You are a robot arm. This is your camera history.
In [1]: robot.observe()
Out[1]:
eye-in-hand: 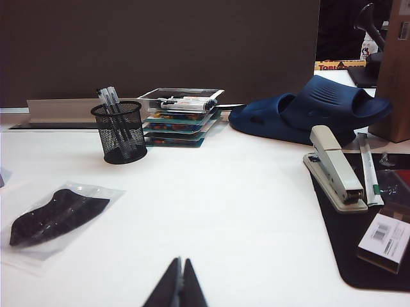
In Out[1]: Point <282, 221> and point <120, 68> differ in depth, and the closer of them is point <282, 221>.
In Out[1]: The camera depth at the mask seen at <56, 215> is 41.2 cm.
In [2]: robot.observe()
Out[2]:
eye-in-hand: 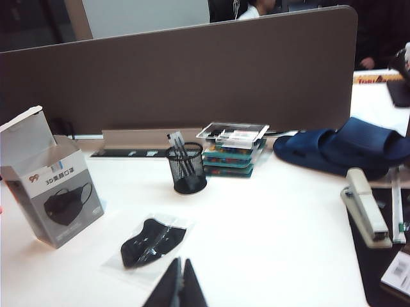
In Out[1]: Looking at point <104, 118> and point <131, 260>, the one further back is point <104, 118>.
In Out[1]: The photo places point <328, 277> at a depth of 28.9 cm.
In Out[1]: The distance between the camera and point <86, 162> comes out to 56.4 cm.
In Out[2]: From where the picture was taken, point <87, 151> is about 100.4 cm away.
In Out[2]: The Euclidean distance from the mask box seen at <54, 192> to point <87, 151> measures 46.4 cm.
